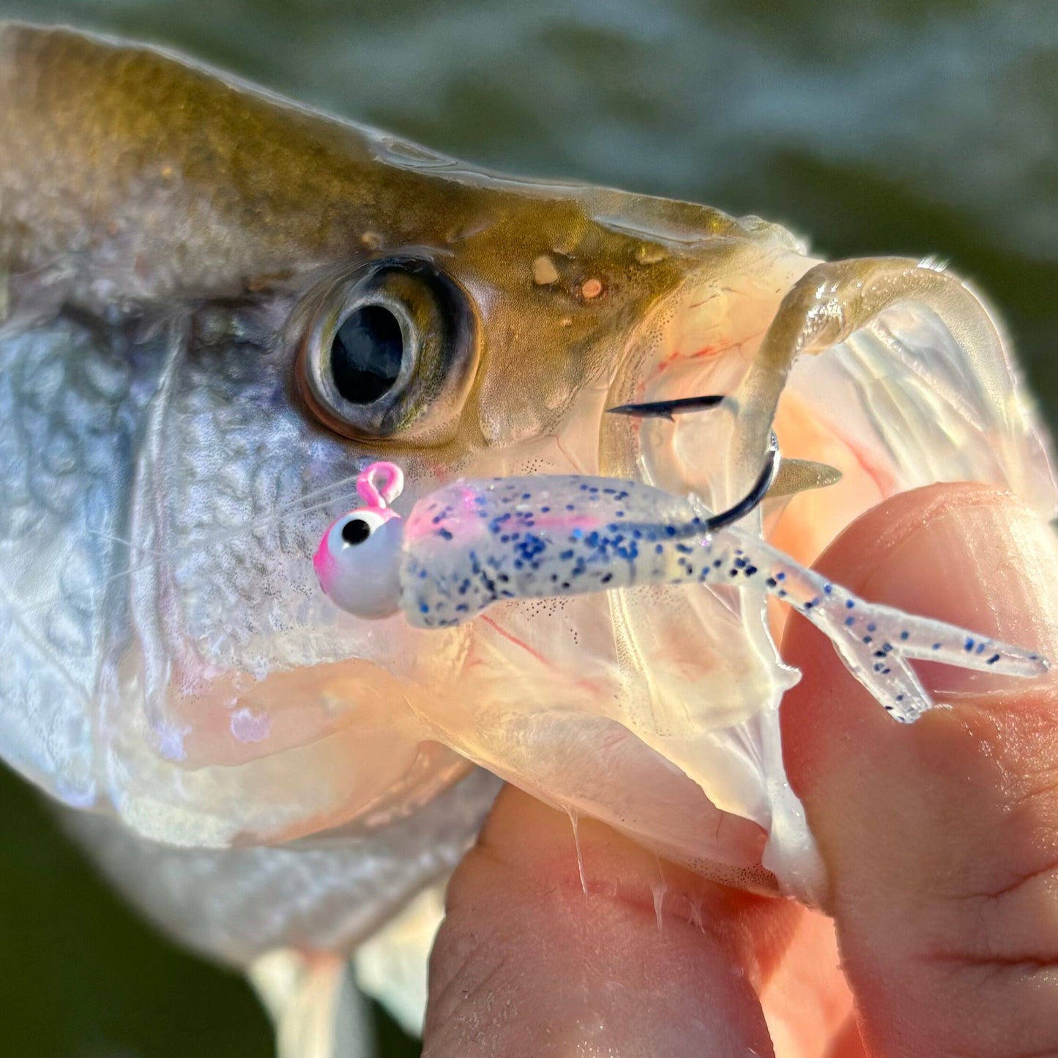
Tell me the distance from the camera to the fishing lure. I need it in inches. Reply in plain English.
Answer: The camera is 3.9 inches from the fishing lure.
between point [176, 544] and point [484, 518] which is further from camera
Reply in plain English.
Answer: I'd go with point [176, 544].
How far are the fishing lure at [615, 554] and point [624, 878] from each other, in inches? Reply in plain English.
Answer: Best guess: 1.7 inches.
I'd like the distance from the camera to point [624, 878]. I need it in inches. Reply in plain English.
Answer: Maybe 5.2 inches.
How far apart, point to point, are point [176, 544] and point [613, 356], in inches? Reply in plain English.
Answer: Approximately 1.6 inches.
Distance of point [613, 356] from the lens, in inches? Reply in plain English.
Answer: Around 4.6 inches.
